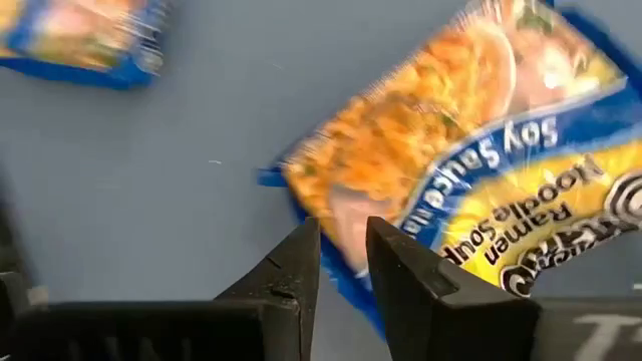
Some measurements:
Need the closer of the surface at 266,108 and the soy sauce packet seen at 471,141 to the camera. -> The soy sauce packet seen at 471,141.
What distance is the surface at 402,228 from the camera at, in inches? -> 4.8 in.
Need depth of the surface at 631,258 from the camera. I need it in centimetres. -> 13.4 cm.
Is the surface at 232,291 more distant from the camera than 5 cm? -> Yes.
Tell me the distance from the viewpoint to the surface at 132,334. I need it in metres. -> 0.037 m.
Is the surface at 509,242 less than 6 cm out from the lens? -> No.
